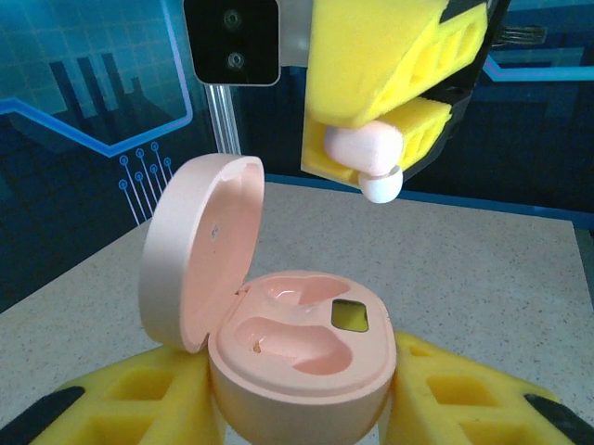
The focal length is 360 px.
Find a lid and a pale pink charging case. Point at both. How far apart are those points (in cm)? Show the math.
Lid: at (205, 252), depth ≈ 7.8 cm
Pale pink charging case: at (298, 379), depth ≈ 6.7 cm
Offset in the image plane ≈ 3.0 cm
Depth offset = 7.8 − 6.7 = 1.1 cm
Distance = √(offset in the image plane² + depth offset²) = √(3.0² + 1.1²) = 3.2 cm
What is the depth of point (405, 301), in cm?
44.3
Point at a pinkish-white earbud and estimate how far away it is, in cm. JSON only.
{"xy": [369, 148], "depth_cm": 9.0}
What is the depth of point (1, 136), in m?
0.48
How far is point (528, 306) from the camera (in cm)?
41.6
